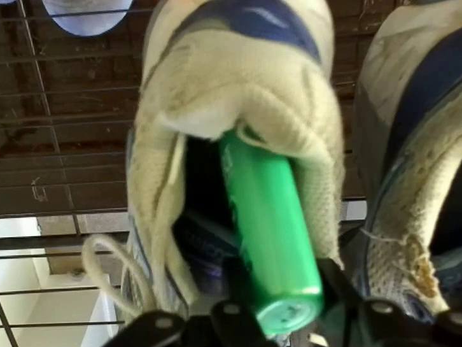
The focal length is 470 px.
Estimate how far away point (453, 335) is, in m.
0.116
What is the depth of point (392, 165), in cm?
19.0
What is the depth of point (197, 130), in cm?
15.6
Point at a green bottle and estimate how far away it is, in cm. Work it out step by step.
Pixel: (272, 219)
Edges: (254, 146), (293, 331)
Span in pixels = √((293 − 254)² + (331 − 146)²) = 189 px
Physical span ≈ 6.5 cm
Depth = focal length × physical span ÷ span in pixels = 470 × 6.5 ÷ 189 = 16.2 cm
